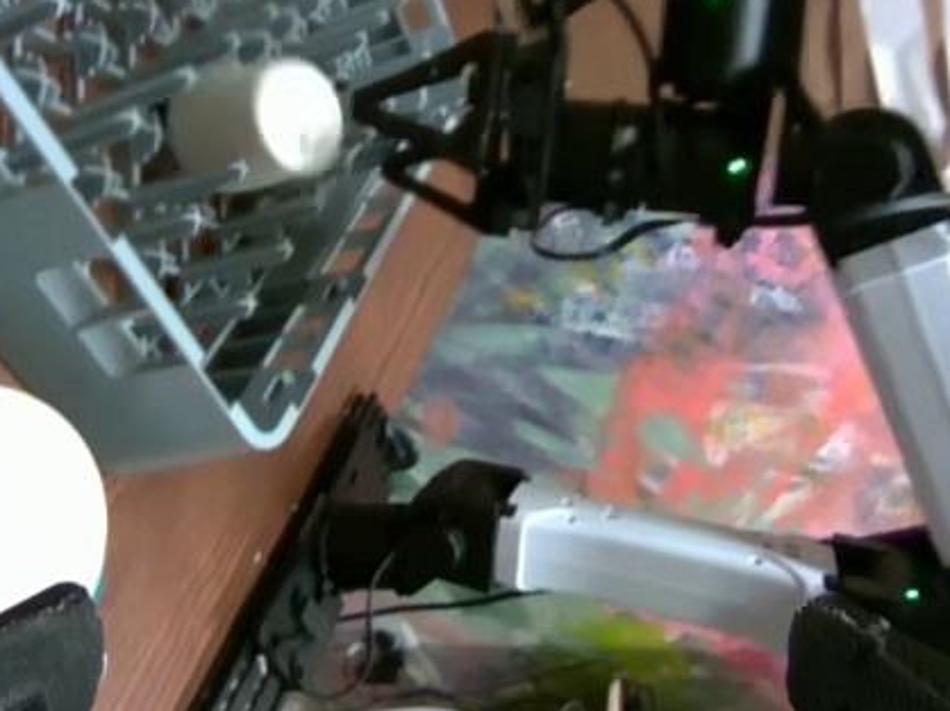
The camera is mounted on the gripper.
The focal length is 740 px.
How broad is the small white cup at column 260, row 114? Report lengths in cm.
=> 6.5
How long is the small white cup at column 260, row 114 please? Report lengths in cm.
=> 9.5
